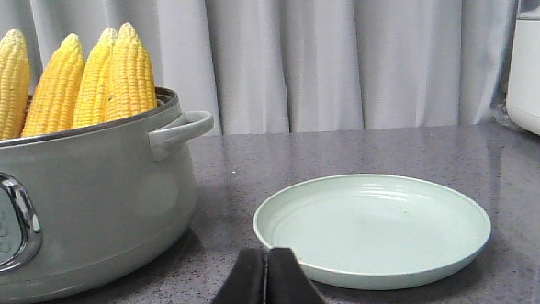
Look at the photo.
Q: Is the gripper going to be short of the corn located at column 50, row 114 even after moving 70 cm in the direction it points?
A: no
Q: How far in front of the end effector tip, along its axis, is the light green plate?
A: That'd be 26.6 cm.
Q: How far should the hand move laterally to line up with the corn located at column 50, row 114?
A: 20.6 cm left.
